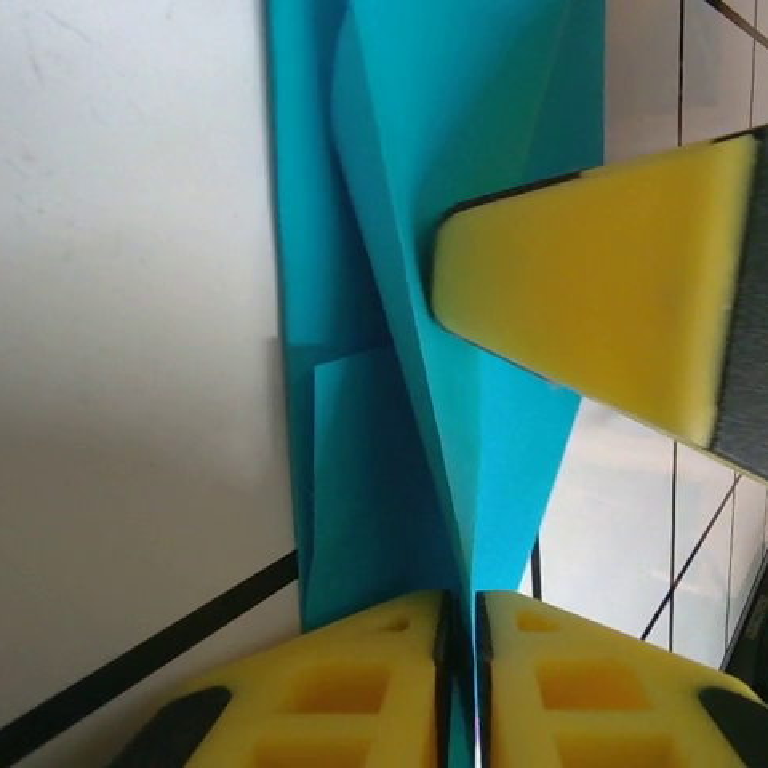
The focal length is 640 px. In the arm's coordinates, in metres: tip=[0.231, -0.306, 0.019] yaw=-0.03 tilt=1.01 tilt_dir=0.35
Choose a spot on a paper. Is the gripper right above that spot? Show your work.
Paper: pixel (426, 240)
Where the gripper would land: (464, 618)
Error right in the picture ≈ 0.000 m
Error up in the picture ≈ 0.055 m
Picture right, in the arm's axes = (cos(yaw), sin(yaw)) = (cos(-0.03), sin(-0.03)) = (1.000, -0.030)
Picture up, in the arm's axes = (-sin(yaw), cos(yaw)) = (0.030, 1.000)
Move = error right × picture right + error up × picture up = 0.000 × (1.000, -0.030) + 0.055 × (0.030, 1.000) = (0.002, 0.055) m
New position = tip + move = (0.231, -0.306) + (0.002, 0.055) = (0.233, -0.251) m
Length of the move = √(0.002² + 0.055²) = 0.055 m
Lined up (within 0.02 m)? 0.055 ≥ 0.02, so no
